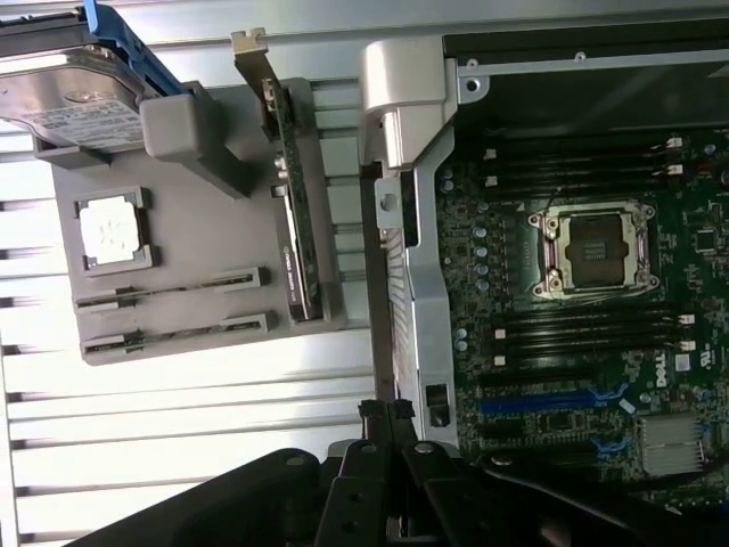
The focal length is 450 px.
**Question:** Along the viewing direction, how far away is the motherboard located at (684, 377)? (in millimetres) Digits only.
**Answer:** 360

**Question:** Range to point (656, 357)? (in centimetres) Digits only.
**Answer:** 35.9

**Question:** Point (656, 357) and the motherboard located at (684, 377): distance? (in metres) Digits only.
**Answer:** 0.028

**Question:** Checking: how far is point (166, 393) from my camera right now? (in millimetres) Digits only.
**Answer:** 371

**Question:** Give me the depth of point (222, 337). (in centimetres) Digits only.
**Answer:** 36.2

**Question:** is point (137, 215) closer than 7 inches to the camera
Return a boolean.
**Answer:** false

